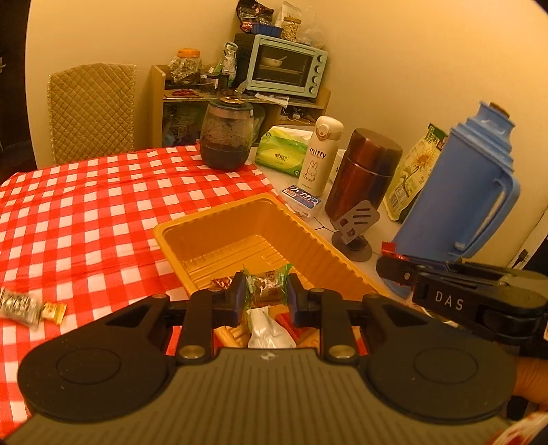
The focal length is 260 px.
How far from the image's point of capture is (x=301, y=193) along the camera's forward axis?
0.546 m

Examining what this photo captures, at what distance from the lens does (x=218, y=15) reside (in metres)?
1.059

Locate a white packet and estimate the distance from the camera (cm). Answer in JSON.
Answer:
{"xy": [269, 329], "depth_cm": 27.6}

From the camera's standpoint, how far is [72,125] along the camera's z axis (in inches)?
33.23

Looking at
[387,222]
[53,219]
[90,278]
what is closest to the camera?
[90,278]

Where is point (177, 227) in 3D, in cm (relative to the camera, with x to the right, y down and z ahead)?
(-12.5, 1.5, 34.1)

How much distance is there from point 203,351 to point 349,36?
1.448 metres

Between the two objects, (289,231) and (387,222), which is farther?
(387,222)

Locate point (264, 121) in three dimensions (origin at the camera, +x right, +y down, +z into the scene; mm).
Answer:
(-12, -499, 1282)

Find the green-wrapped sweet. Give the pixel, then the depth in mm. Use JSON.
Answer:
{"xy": [267, 286], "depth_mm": 144}

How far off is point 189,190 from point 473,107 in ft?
3.274

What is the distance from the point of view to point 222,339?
0.229m

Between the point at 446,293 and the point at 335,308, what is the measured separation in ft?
0.258

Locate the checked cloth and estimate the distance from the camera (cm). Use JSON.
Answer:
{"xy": [86, 205], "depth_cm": 40.6}

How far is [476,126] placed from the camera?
0.256 metres

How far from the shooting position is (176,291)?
0.328 meters

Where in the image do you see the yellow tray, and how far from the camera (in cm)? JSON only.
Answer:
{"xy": [219, 223], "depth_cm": 39.1}

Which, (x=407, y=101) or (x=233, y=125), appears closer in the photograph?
(x=233, y=125)

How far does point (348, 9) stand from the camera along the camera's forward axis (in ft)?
3.153

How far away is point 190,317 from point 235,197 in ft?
1.510

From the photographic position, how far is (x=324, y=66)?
1.219 m
